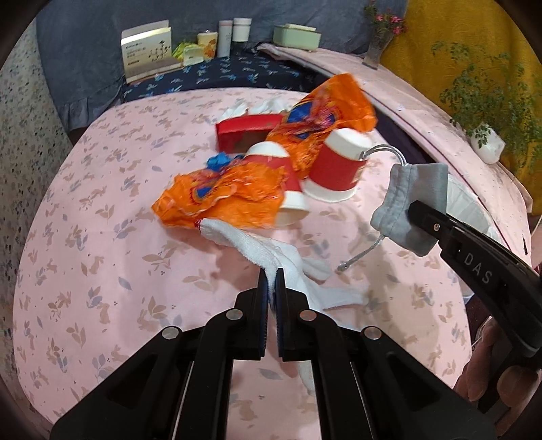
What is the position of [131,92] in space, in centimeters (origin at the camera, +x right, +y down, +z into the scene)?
(-44.5, -40.3, 45.5)

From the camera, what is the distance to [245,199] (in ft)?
0.560

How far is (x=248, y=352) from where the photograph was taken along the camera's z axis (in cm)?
6.1

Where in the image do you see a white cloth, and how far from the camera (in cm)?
(251,247), 12.5 cm

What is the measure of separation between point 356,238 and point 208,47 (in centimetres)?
91.1

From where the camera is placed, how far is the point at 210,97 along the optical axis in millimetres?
375

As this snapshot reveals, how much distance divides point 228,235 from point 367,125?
186 mm

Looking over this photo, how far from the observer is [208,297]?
17.2cm

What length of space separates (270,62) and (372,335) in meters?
0.982

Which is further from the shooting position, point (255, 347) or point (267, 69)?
point (267, 69)

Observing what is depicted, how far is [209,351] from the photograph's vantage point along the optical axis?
0.053 metres

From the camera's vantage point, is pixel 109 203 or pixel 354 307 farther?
pixel 109 203

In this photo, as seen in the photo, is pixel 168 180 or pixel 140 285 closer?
pixel 140 285

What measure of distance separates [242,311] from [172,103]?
17.56 inches

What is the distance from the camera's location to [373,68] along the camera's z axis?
824mm

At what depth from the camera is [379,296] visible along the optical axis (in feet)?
0.623

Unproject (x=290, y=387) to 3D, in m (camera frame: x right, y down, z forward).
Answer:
(0.016, 0.143, 0.134)

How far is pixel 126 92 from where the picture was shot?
45.6cm
